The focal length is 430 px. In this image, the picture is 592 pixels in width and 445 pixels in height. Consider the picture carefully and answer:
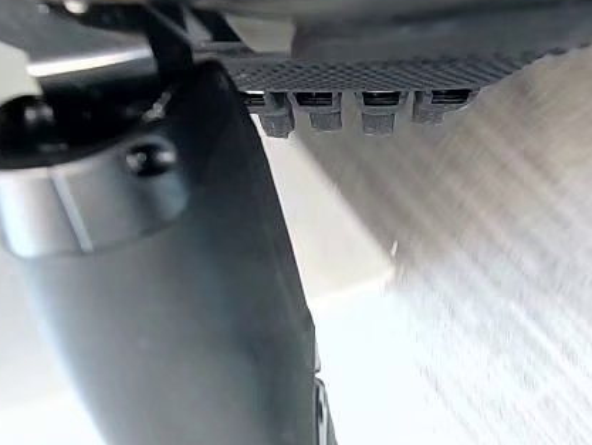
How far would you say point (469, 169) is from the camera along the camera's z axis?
614 mm

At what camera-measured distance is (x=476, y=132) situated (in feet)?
1.972

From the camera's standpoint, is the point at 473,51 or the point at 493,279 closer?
the point at 473,51

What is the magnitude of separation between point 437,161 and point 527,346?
299 millimetres

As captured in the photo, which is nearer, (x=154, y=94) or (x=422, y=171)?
(x=154, y=94)

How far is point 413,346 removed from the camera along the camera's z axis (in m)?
0.695

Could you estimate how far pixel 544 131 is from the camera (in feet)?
1.788

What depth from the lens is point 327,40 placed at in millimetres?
60

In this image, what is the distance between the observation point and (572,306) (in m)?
0.543

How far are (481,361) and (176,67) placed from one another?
68.1 cm

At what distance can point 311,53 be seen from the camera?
0.065 m

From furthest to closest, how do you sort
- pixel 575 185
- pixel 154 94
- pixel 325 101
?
pixel 575 185 > pixel 325 101 > pixel 154 94

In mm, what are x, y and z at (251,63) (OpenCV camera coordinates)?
(-7, -27, 73)

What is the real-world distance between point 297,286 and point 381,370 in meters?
0.726

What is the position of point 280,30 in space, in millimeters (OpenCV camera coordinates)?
(-2, -26, 58)

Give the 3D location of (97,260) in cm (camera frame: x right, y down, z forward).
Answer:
(-2.2, 0.4, 5.2)

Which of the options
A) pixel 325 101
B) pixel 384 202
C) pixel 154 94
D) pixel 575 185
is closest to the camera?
pixel 154 94

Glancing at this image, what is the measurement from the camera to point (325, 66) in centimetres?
7.3

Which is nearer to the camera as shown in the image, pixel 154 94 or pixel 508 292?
pixel 154 94

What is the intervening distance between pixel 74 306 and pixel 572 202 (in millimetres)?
618

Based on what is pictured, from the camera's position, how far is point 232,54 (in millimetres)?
68

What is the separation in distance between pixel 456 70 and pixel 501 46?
15mm

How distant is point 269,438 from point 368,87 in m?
0.066
